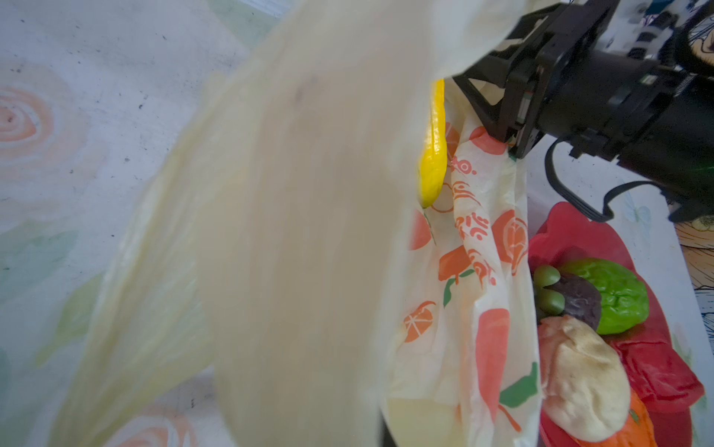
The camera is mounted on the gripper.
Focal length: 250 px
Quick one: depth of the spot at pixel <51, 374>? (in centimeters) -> Around 11.7 centimeters.
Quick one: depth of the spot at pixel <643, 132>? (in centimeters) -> Around 15.0 centimeters.
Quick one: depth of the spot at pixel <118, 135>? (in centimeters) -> Around 15.3 centimeters.
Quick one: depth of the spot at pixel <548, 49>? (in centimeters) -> Around 15.7 centimeters.
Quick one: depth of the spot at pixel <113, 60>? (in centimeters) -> Around 16.3 centimeters.
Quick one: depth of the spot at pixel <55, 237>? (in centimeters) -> Around 13.0 centimeters.
